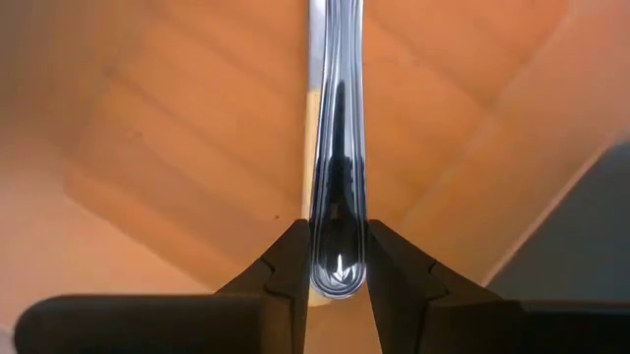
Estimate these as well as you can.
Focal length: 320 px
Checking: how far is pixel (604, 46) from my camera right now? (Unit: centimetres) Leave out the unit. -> 15.4
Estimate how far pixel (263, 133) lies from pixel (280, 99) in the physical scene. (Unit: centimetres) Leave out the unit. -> 1.9
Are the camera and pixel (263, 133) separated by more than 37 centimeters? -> no
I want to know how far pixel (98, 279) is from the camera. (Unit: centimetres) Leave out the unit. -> 17.9
